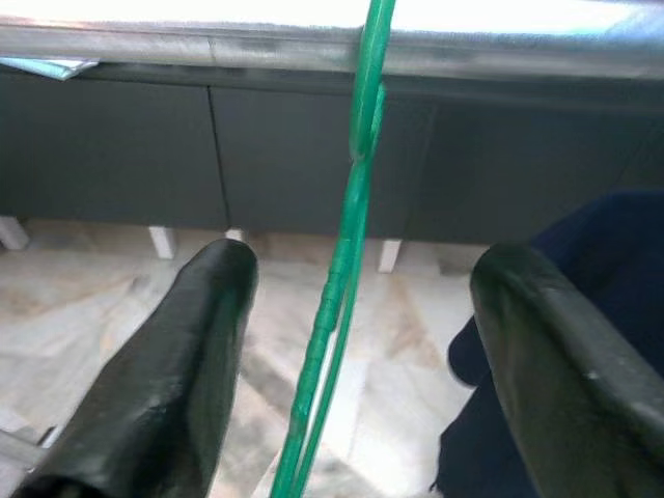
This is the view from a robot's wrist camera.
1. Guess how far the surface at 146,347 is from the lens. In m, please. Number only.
0.061
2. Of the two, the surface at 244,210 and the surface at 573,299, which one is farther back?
surface at 244,210
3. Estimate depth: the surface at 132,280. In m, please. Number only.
1.027
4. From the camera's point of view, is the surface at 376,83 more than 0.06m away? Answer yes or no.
yes
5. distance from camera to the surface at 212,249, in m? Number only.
0.093
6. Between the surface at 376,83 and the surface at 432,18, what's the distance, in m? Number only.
0.017
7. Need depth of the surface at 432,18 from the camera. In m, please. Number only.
0.088
